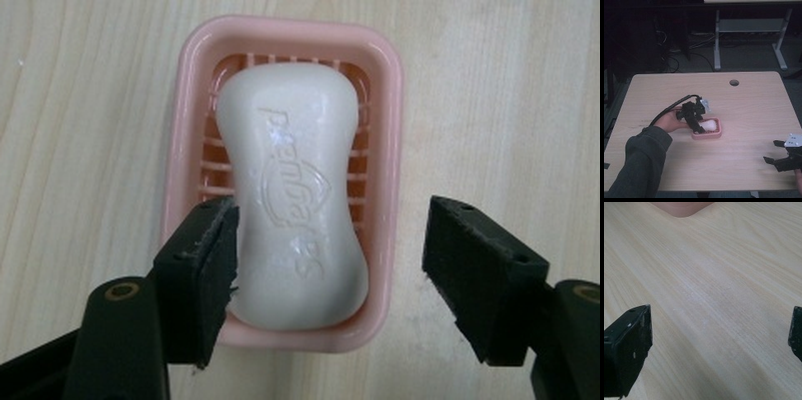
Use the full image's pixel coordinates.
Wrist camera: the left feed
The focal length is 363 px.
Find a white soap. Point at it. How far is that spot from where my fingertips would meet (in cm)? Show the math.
Where the fingertips would meet: at (331, 224), depth ~ 11.4 cm
White soap: at (297, 196), depth ~ 11.6 cm
Forward = object depth - fingertip depth = 11.6 - 11.4 = 0.2 cm
Right of the fingertips ~ -1.0 cm
Down from the fingertips ~ -0.9 cm
Total distance = sqrt(forward**2 + right**2 + down**2) = sqrt(0.2**2 + (-1.0)**2 + (-0.9)**2) = 1.4 cm
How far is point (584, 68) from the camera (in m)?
0.169
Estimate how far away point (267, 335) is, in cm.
12.6
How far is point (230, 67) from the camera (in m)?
0.146
